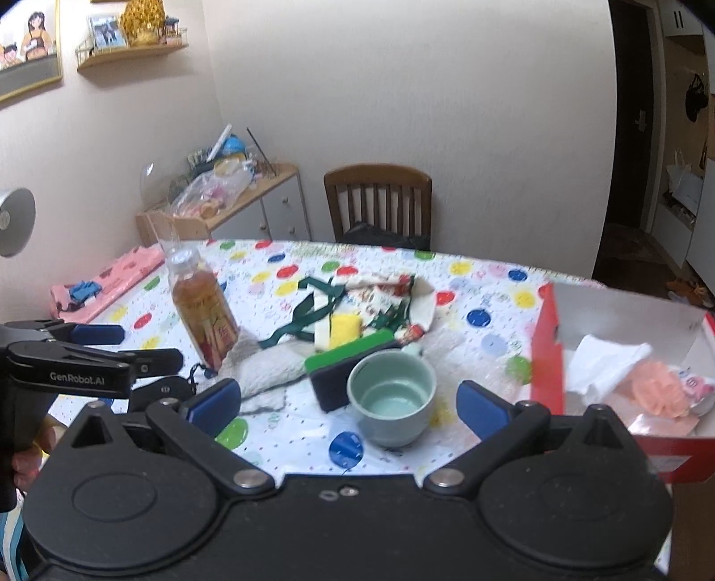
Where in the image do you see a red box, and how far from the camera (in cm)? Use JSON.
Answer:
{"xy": [548, 353], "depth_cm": 30.9}

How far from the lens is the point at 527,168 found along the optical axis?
1.03 metres

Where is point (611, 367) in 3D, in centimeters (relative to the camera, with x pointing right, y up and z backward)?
(30.8, -7.3, -29.9)

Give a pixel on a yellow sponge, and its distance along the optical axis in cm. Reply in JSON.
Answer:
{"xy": [344, 328], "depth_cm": 45.2}

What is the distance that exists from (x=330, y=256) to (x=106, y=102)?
0.96 m

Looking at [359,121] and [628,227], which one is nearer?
[359,121]

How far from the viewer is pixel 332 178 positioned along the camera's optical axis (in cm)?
127.5

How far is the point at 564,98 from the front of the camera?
0.81 metres

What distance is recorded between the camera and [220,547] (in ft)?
0.12

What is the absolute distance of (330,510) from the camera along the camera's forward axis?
0.05 m

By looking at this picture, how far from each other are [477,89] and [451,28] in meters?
0.25

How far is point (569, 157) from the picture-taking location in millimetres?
935

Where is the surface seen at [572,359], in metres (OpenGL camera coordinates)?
(0.294, -0.071, -0.365)

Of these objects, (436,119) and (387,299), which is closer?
(387,299)

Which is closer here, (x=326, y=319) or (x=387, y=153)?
(x=326, y=319)

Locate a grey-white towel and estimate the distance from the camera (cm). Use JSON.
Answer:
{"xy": [268, 369], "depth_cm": 41.9}

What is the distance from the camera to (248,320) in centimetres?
55.6

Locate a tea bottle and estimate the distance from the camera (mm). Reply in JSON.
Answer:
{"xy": [203, 314], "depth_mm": 385}

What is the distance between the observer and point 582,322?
1.197ft

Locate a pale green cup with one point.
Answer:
(392, 409)

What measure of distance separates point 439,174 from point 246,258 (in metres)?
0.82

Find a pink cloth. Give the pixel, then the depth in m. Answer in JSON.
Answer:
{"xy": [107, 281], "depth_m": 0.770}

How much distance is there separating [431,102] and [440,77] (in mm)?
106
